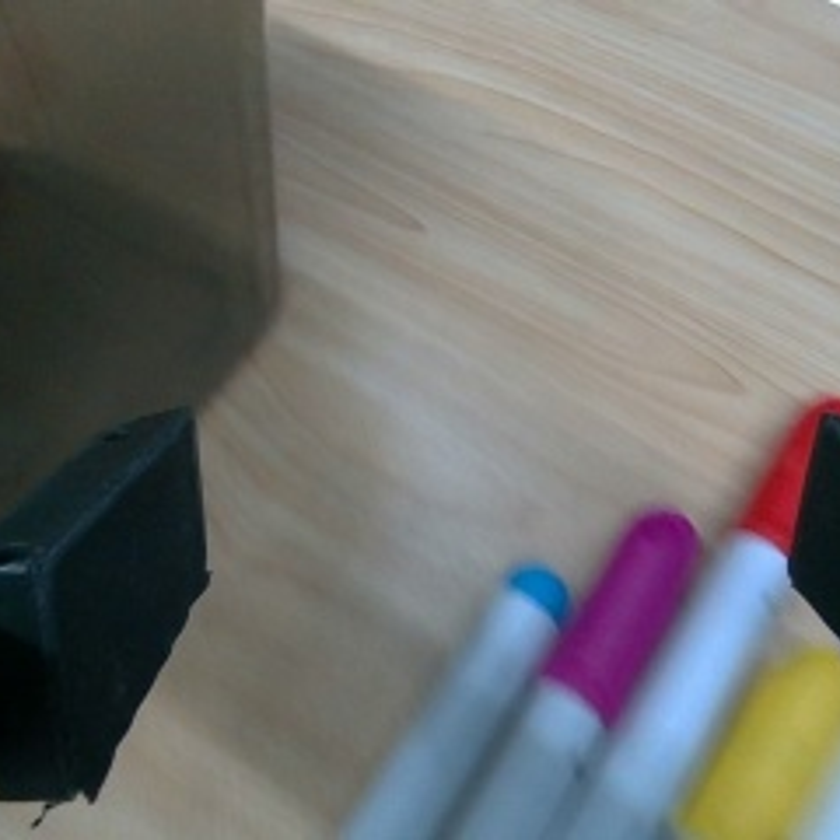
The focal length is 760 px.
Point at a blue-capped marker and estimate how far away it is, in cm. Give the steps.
Location: (435, 761)
Edges: (433, 694), (495, 733)
Span in pixels = √((495 − 433)² + (733 − 694)²) = 73 px
Physical span ≈ 1.3 cm
Distance from the camera = focal length × physical span ÷ span in pixels = 760 × 1.3 ÷ 73 = 13.5 cm
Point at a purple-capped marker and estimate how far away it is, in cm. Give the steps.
Location: (617, 628)
Edges: (546, 662), (622, 705)
Span in pixels = √((622 − 546)² + (705 − 662)²) = 87 px
Physical span ≈ 1.6 cm
Distance from the camera = focal length × physical span ÷ span in pixels = 760 × 1.6 ÷ 87 = 14.0 cm
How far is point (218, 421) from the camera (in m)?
0.187
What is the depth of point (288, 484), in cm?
17.9
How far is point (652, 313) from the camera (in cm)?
20.7
